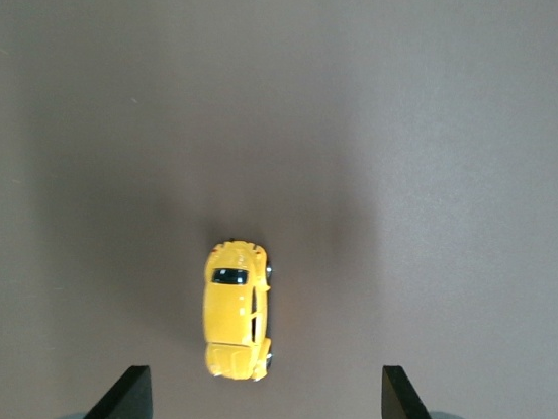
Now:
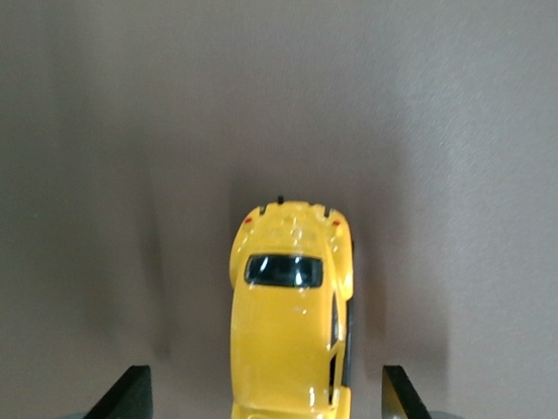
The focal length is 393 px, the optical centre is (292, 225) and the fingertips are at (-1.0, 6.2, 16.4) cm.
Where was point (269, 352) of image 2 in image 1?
[223, 316]
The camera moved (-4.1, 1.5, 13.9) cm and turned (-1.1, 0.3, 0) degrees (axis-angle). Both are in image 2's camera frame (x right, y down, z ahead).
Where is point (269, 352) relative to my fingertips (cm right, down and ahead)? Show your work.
Same point in image 1: (223, 316)
Lens distortion: small
Without the rotation = (223, 316) rotated by (1.1, -0.3, 0) degrees = (221, 308)
Parallax in x = 221 - 269 = -48 px
Pixels from centre = 221 - 292 = -71 px
Depth = (focal length · move right - pixels from centre · move ahead) / parallax = (393 · (-4.1) - (-71) · 13.9) / (-48) = (-1611.3 - (-986.9)) / (-48) = -624.4 / (-48) = 13.0 cm
Right of the camera = (x - centre x) · depth / focal length = (269 - 292) · 13.0 / 393 = -0.8 cm
Down from the camera = (y - centre y) · depth / focal length = (352 - 225) · 13.0 / 393 = 4.2 cm
From the fingertips = (right, down, depth) - fingertips = (-0.8, 4.2, 13.0) - (-1.0, 6.2, 16.4) = (0.2, -2.0, -3.4) cm
Between the fingers? no
